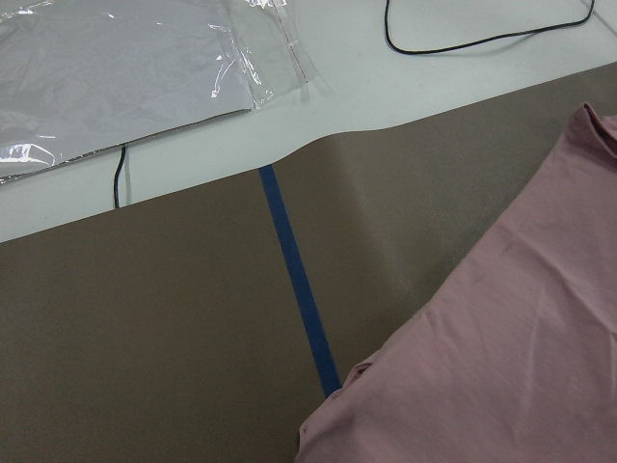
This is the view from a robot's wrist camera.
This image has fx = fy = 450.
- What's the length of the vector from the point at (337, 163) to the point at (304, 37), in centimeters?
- A string stretched from the point at (337, 163) to the point at (304, 37) would measure 29.4 centimeters.
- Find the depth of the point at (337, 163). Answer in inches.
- The estimated depth of the point at (337, 163) from the camera is 12.3 inches.
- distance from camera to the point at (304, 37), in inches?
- In this image, the depth of the point at (304, 37) is roughly 21.2 inches.
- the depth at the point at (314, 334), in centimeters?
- The point at (314, 334) is at a depth of 25.7 centimeters.
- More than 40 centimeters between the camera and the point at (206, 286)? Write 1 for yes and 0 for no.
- 0
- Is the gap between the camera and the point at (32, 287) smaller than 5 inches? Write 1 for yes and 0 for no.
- 0
